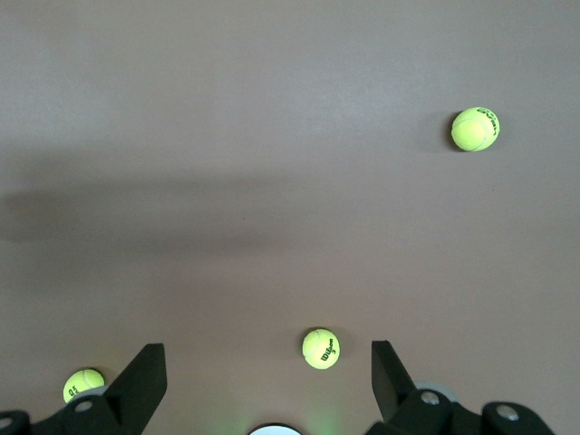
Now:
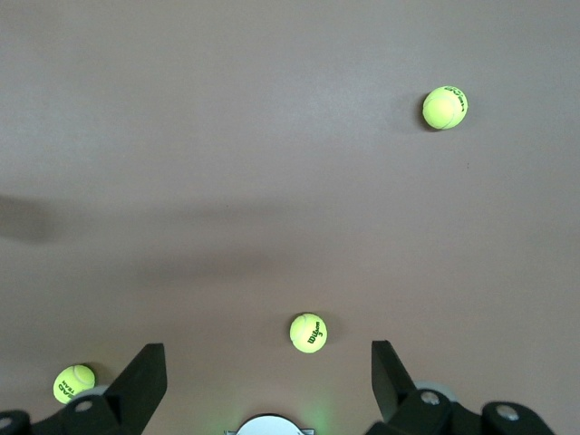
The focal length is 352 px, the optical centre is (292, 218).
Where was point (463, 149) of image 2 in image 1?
[490, 171]
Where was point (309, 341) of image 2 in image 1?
[322, 358]
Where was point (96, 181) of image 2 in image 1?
[110, 188]
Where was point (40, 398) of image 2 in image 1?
[48, 400]
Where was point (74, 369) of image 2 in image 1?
[84, 374]
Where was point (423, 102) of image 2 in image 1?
[453, 122]
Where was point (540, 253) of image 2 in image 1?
[560, 278]
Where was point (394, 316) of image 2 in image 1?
[407, 335]
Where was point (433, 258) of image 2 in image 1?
[451, 279]
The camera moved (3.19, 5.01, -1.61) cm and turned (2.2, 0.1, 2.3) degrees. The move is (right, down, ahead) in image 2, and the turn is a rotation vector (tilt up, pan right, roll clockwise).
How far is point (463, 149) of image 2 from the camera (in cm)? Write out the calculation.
In image 1: (490, 171)
Lens distortion: small
With the camera's turn undone = (490, 171) rotated by (-2.2, -0.1, -2.3) degrees = (486, 177)
Disparity in y = 177 - 149 = 28 px
Pixels from centre = 177 - 218 = -41 px
Depth = (focal length · move down - pixels from centre · move ahead) / disparity = (352 · 5.01 - (-41) · (-1.61)) / 28 = (1763.52 - 66.01) / 28 = 1697.51 / 28 = 60.6 cm
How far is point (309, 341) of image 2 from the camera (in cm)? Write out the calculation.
In image 1: (322, 358)
Lens distortion: small
With the camera's turn undone = (322, 358) rotated by (-2.2, -0.1, -2.3) degrees = (328, 373)
Disparity in y = 373 - 341 = 32 px
Pixels from centre = 373 - 218 = 155 px
Depth = (focal length · move down - pixels from centre · move ahead) / disparity = (352 · 5.01 - 155 · (-1.61)) / 32 = (1763.52 - (-249.55)) / 32 = 2013.07 / 32 = 62.9 cm
